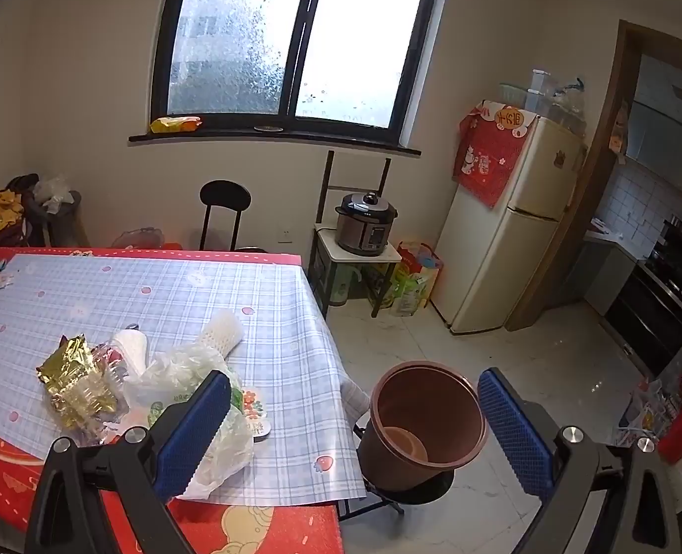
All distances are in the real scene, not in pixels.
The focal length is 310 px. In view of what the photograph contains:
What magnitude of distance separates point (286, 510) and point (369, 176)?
1.65 metres

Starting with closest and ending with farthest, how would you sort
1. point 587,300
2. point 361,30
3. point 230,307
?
point 230,307 < point 361,30 < point 587,300

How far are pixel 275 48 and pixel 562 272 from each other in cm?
226.1

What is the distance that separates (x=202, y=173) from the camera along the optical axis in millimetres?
1381

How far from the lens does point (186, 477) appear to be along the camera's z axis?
2.74 inches

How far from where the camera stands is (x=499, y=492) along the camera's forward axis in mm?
967

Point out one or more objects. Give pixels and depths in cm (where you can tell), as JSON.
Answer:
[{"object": "rice cooker", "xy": [366, 223], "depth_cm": 140.6}, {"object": "fridge", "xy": [507, 232], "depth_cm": 138.8}, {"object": "gold foil wrapper", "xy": [73, 375]}, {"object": "brown bin", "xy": [424, 420], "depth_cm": 68.4}, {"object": "bag", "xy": [178, 369], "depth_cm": 37.6}]

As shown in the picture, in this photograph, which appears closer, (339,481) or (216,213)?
(339,481)

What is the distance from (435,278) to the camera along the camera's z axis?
73.57 inches

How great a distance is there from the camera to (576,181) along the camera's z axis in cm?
131.2

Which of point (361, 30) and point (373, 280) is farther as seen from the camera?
point (373, 280)

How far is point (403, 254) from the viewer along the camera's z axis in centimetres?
194.3

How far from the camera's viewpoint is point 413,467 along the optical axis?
0.47 m

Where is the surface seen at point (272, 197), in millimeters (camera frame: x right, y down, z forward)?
(-373, -431, 1601)

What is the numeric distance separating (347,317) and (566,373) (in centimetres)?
161.6

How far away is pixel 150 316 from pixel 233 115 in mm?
1204

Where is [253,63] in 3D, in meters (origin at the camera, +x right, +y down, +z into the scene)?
(-0.455, -1.095, 1.242)

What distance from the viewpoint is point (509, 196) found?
1.32 m
